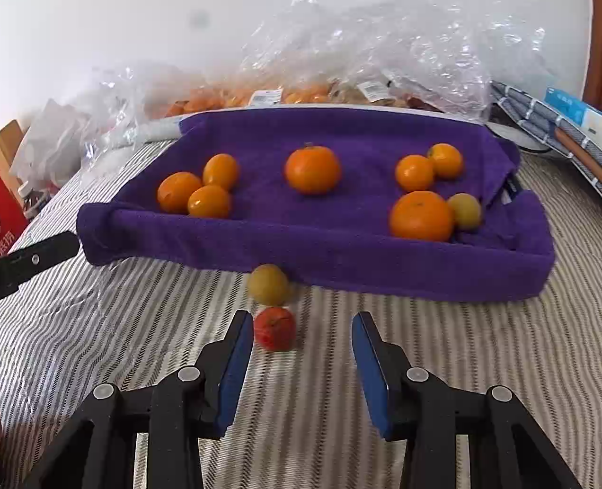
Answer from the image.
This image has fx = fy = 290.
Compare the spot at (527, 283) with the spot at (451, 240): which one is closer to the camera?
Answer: the spot at (527, 283)
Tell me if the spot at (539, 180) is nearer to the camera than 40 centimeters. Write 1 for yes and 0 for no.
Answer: 1
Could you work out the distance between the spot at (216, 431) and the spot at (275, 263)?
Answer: 11.7 centimeters
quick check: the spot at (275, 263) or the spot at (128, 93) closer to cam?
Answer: the spot at (275, 263)
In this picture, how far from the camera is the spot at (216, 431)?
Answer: 6.2 centimeters
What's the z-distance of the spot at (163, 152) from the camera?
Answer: 26.5 centimeters
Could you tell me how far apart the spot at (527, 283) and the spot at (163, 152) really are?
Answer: 32.7 centimeters
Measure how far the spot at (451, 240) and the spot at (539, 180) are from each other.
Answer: 19.4 centimeters
